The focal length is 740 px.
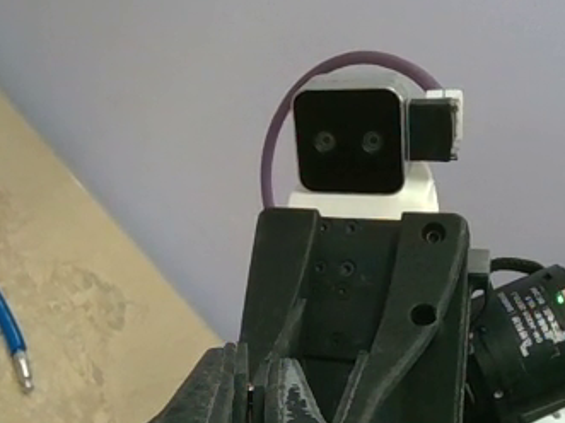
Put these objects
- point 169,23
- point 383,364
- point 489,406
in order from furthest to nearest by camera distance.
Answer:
point 169,23, point 489,406, point 383,364

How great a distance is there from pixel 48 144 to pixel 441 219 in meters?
0.687

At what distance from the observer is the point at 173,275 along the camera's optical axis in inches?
32.83

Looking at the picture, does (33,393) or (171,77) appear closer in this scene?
(33,393)

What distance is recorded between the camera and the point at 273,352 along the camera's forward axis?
207 millimetres

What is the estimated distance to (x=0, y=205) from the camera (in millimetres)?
680

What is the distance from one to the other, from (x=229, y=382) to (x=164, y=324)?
0.632 m

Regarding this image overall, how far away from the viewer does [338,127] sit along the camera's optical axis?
0.277 m

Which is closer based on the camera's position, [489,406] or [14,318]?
[489,406]

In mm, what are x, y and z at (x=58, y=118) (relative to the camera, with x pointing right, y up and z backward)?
(-252, 104, -838)

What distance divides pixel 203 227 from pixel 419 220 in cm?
58.4

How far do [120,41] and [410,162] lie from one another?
58.0 centimetres

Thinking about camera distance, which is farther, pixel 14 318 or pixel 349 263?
pixel 14 318

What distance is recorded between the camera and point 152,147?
2.651 ft

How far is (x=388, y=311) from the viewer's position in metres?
0.216

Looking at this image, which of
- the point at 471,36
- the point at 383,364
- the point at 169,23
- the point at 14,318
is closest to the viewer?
the point at 383,364

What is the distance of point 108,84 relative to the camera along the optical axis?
80.9cm

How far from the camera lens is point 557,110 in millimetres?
664

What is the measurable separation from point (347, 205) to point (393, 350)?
0.088m

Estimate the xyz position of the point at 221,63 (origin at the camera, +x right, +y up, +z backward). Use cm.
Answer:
(-6.3, 15.0, -76.1)

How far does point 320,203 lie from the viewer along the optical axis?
11.21 inches

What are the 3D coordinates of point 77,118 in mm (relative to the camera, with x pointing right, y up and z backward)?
(-229, 103, -831)

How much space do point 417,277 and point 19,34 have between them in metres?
0.727
